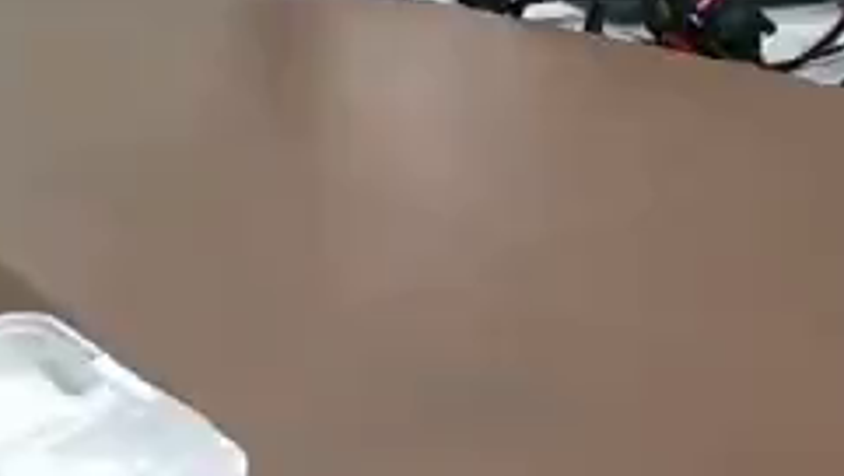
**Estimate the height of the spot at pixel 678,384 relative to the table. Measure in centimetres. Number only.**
0.0

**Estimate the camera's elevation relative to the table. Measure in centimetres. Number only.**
14.9

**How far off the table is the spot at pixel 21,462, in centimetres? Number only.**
1.9

